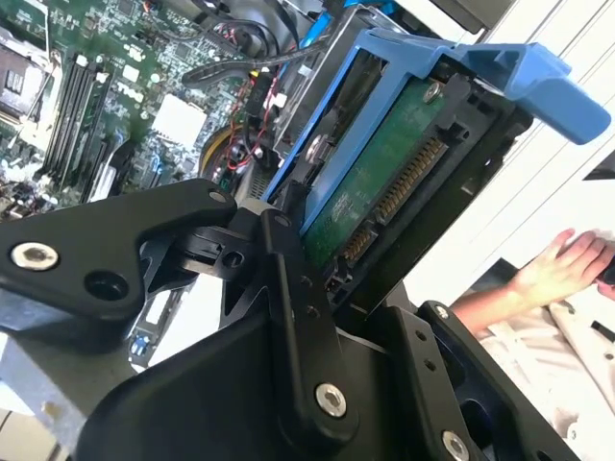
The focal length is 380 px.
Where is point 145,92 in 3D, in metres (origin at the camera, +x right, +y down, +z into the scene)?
(-0.163, -0.138, 0.383)

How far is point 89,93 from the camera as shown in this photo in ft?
1.189

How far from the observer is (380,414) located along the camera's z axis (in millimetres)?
80

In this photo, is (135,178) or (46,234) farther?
(135,178)

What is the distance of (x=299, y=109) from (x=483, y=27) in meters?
0.125

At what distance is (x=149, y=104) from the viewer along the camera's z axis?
1.277 ft

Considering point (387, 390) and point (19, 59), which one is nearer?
point (387, 390)

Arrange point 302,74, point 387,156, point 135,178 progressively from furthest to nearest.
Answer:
point 135,178 > point 302,74 > point 387,156

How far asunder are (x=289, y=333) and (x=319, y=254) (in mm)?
47

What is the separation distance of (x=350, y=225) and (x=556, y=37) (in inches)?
15.93

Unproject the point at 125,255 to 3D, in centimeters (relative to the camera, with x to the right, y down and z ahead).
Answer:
(-3.6, 0.5, 7.6)

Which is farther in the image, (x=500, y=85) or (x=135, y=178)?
(x=135, y=178)

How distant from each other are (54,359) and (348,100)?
13.3 centimetres

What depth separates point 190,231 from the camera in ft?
0.338

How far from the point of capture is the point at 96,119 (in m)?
0.393

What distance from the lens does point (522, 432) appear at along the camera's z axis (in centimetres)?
8.5

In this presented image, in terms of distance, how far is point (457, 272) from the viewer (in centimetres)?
53.3

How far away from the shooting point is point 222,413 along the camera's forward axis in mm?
63

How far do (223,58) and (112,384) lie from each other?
0.361 m

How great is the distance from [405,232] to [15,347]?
87mm

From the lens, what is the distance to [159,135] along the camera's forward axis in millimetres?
401

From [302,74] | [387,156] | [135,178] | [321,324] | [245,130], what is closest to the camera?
[321,324]

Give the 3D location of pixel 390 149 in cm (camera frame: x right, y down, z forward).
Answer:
(2.4, -2.3, 10.8)
